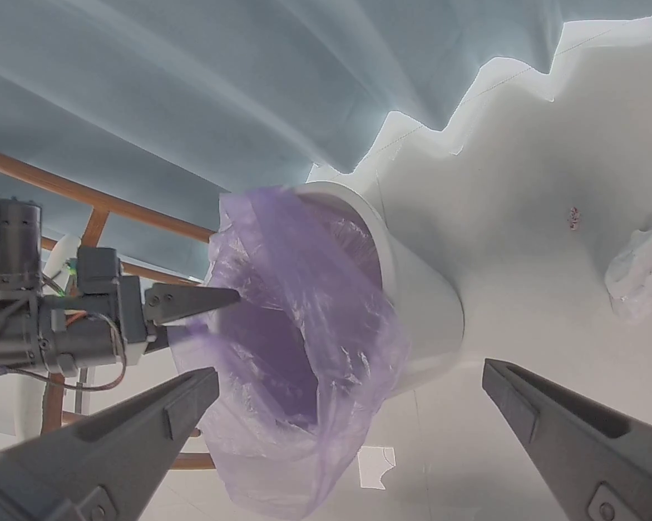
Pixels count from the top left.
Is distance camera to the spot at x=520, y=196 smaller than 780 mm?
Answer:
Yes.
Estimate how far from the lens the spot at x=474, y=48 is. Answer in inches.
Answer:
~14.3 in.
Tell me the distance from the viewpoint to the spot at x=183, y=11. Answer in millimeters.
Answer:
~268 mm.
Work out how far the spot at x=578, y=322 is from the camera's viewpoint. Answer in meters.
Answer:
~0.257 m.
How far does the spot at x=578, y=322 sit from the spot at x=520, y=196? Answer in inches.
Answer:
~7.0 in.
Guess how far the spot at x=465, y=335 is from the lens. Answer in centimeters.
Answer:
~35.0 cm.
